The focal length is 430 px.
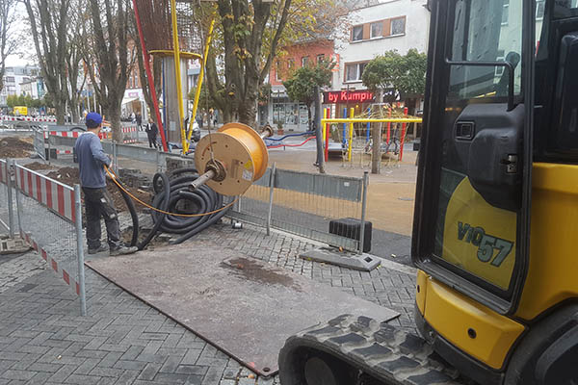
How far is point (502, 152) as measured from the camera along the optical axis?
1477mm

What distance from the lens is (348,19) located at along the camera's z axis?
28.9 m

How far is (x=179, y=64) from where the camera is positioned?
577cm

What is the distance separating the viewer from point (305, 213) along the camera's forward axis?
7.16 m

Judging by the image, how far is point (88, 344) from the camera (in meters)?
3.49

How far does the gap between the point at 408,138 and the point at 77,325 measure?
95.1 ft

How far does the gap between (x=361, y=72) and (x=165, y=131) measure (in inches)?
1319

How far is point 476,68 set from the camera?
186 cm

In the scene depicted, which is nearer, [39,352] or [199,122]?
[39,352]

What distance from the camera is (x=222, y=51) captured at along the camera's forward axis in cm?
1303

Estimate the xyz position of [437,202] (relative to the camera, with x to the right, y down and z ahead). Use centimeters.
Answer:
(73, 5, 210)

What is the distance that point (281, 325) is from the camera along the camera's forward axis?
383 centimetres

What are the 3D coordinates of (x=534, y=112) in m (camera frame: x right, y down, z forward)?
(0.88, -0.29, 1.54)

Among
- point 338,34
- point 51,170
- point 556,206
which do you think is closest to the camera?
point 556,206

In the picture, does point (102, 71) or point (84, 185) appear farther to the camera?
point (102, 71)

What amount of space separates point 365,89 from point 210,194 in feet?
96.3

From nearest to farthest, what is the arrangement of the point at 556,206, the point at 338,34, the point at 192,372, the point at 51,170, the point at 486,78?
the point at 556,206 → the point at 486,78 → the point at 192,372 → the point at 51,170 → the point at 338,34

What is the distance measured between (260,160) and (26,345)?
276 cm

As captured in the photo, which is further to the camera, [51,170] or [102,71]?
[102,71]

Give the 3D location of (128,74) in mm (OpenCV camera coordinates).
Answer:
(-7834, -5764, 20844)

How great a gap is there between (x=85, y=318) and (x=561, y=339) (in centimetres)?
381

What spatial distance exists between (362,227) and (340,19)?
22881 millimetres

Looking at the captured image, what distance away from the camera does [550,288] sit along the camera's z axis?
149 cm
